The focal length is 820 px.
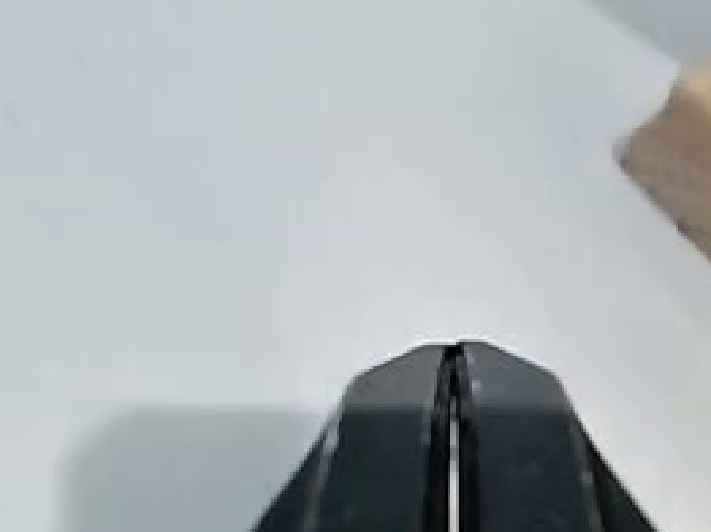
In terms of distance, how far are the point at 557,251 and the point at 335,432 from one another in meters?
0.072

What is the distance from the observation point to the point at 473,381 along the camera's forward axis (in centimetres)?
8.3

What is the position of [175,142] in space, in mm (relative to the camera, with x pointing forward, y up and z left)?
(149, 21, 31)

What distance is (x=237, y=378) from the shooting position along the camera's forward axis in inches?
5.03

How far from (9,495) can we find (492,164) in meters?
0.092

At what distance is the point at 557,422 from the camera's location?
76mm

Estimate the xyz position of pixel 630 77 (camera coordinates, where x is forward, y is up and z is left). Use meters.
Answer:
(0.155, 0.036, -0.053)

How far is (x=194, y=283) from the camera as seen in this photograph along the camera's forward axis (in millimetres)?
135

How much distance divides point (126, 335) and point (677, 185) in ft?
0.304

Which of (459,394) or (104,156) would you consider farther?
(104,156)

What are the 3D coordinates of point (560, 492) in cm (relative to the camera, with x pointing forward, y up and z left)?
(6.7, -1.9, -1.7)

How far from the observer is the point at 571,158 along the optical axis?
0.481 feet

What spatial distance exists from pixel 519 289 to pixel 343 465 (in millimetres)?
69

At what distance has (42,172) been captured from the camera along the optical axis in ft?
0.476

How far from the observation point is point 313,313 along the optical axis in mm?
133

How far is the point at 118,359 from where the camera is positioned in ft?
0.424

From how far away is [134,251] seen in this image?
138mm

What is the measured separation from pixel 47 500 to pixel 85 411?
0.013m
